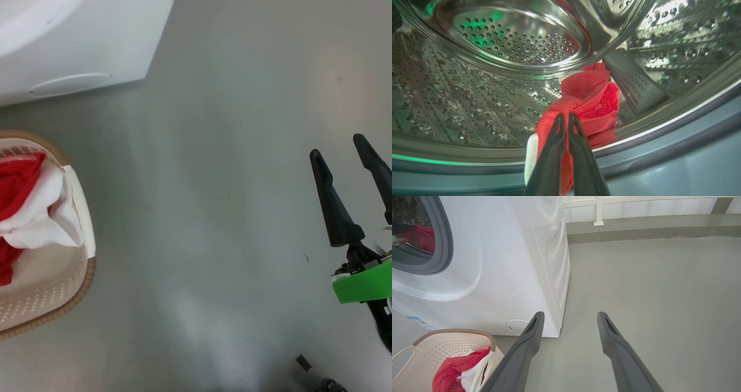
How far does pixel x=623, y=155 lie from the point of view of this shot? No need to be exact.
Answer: Pixel x=623, y=155 sits about 128 mm away.
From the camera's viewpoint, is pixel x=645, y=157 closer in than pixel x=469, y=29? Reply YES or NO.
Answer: YES.
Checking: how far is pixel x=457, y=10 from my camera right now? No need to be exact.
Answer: Pixel x=457, y=10 sits about 229 mm away.
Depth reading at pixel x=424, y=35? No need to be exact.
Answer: About 245 mm from the camera.
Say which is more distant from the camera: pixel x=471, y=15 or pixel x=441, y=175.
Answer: Pixel x=471, y=15 sits farther back.
